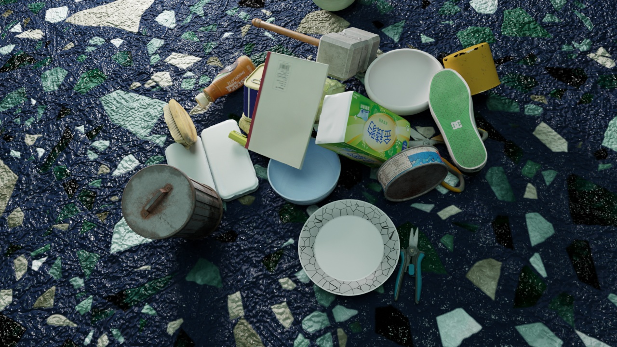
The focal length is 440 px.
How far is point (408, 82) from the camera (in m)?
0.97
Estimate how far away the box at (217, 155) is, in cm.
100.4
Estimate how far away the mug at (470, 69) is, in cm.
96.3
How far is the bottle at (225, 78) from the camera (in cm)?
109.7
